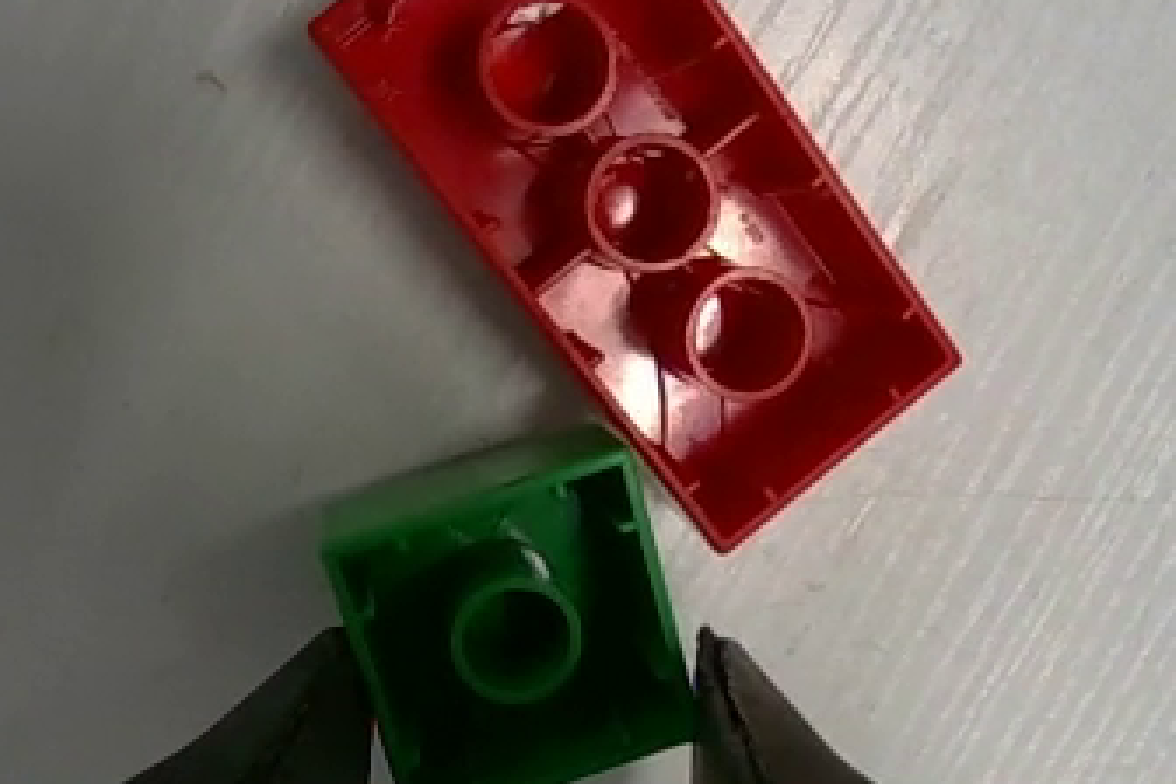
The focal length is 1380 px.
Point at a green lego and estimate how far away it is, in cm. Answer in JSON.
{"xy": [498, 582], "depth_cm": 13.1}
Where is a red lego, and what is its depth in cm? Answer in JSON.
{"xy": [544, 54], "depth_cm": 12.7}
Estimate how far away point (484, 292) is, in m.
0.15
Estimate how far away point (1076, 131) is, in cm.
15.8
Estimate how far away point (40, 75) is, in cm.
13.8
